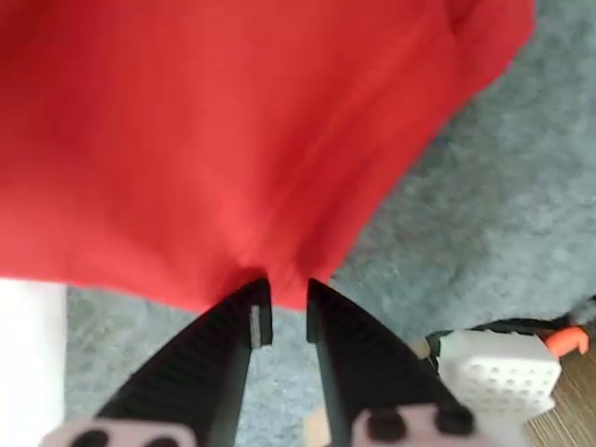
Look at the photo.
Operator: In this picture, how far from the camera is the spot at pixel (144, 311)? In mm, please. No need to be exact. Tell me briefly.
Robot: Somewhere near 135 mm.
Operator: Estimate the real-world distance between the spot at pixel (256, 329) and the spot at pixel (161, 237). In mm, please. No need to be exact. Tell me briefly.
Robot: approx 36 mm
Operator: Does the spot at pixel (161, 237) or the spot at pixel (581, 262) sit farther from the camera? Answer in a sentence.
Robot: The spot at pixel (581, 262) lies farther out.
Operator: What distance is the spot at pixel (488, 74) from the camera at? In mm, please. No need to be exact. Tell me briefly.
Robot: 105 mm.
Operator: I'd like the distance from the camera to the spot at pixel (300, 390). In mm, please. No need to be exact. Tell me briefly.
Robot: About 174 mm from the camera.
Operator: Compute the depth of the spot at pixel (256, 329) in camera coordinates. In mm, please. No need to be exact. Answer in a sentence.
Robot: I'd estimate 117 mm.
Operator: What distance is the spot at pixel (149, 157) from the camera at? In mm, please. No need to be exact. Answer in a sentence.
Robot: The spot at pixel (149, 157) sits about 101 mm away.
